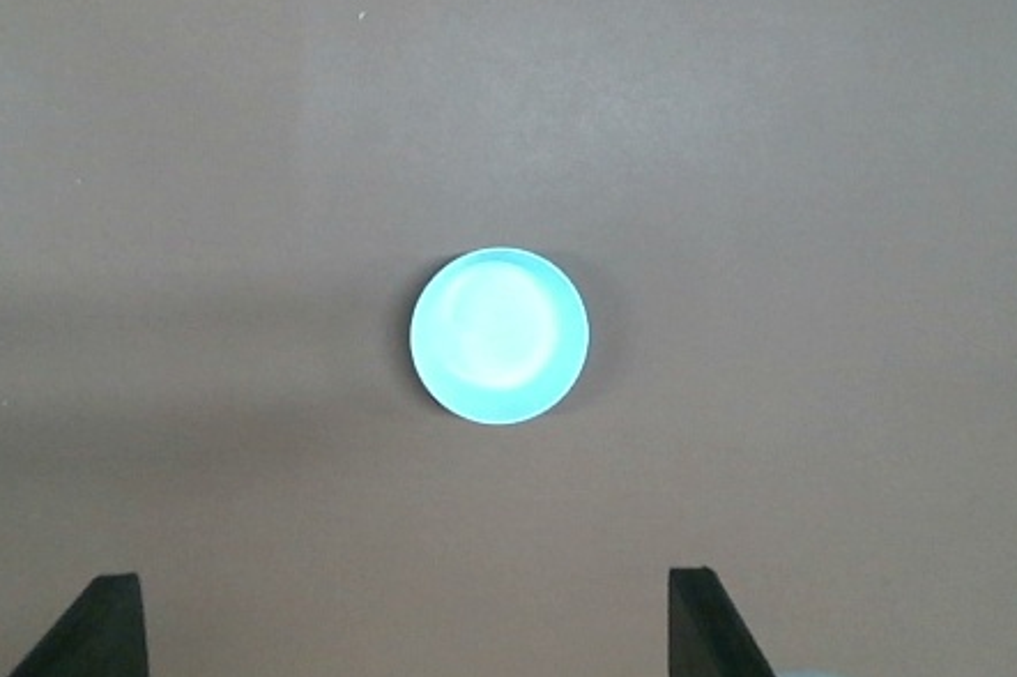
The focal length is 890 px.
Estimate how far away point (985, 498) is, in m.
0.665
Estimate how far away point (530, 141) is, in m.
0.618
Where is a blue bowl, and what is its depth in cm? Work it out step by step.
Position in the image: (498, 332)
Opposite edges: (410, 337), (587, 337)
Size in the image = 587 - 410 = 177 px
True size ≈ 12.1 cm
Depth = focal length × true size / size in the image = 890 × 12.1 / 177 = 60.8 cm
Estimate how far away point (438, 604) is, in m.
0.640
